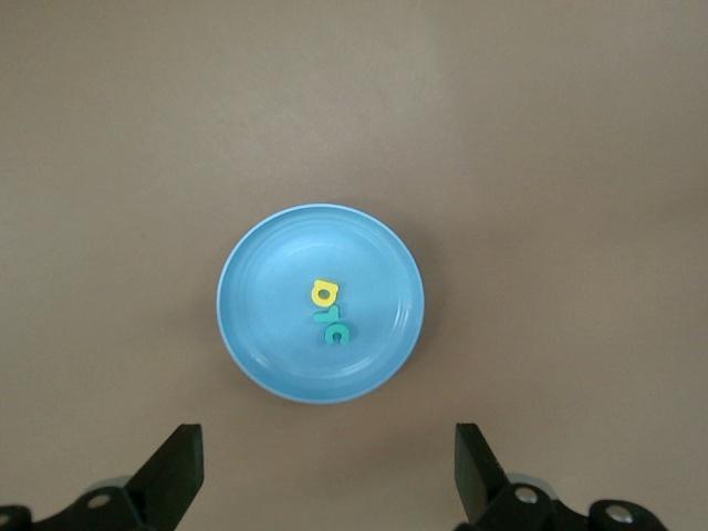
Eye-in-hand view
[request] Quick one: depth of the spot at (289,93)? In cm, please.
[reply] It's roughly 39.5 cm from the lens.
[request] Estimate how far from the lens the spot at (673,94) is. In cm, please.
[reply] Roughly 42.3 cm from the viewpoint.
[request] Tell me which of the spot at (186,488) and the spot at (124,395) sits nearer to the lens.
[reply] The spot at (186,488) is closer.
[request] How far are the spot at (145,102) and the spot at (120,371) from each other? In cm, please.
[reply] 26.3 cm or so.
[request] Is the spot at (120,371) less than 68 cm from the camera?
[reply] Yes
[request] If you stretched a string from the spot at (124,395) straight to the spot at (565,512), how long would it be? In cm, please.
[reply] About 44.6 cm.
